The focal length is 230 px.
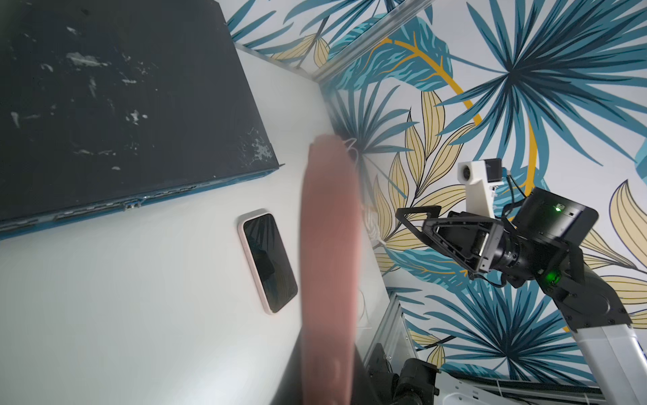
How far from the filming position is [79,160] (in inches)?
7.83

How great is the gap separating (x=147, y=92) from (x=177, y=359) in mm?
284

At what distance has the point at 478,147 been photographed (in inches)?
22.92

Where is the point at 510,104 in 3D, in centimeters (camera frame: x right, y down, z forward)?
(44.3, -21.4, 53.4)

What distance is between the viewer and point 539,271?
0.956ft

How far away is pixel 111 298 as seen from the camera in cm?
22.1

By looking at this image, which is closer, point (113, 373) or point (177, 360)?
point (113, 373)

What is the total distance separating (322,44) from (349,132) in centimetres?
24.7

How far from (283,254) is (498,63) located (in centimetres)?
63.6

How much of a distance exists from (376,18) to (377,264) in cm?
69.6

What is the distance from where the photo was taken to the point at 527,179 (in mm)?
544

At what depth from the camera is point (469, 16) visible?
1.783 feet

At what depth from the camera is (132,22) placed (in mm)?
266

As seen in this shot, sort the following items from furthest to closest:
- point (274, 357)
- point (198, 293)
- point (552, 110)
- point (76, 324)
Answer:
point (552, 110) > point (274, 357) > point (198, 293) > point (76, 324)

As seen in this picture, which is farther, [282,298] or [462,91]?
[462,91]

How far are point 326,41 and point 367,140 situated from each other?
28.4cm

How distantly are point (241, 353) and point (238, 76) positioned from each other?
400mm

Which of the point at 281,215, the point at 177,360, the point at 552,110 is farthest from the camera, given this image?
the point at 552,110

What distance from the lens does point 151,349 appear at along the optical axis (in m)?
0.234

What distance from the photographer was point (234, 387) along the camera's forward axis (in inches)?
11.36

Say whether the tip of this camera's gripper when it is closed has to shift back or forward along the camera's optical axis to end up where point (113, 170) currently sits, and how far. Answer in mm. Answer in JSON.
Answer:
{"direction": "forward", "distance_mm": 120}

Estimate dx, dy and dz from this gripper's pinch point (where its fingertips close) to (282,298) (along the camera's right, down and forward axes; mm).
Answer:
(-69, 103, 285)

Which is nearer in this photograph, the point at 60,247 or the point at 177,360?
the point at 60,247

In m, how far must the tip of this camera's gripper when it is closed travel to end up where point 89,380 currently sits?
0.247

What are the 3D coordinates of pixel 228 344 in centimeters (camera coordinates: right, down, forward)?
(-12.4, 17.6, 29.8)

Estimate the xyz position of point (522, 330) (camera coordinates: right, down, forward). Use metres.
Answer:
(0.542, 0.329, 0.614)

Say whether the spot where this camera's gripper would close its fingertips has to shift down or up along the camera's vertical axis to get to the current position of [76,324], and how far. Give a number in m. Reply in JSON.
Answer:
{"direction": "down", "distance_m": 0.052}
